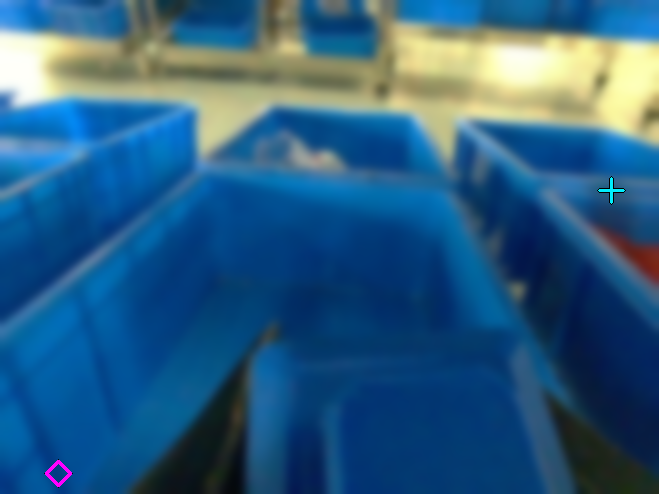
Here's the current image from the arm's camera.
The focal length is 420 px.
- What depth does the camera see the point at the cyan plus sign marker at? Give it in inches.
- Roughly 20.6 inches
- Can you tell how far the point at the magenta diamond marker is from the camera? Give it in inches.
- Roughly 11.0 inches
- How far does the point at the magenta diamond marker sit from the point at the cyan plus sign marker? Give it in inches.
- Roughly 24.9 inches
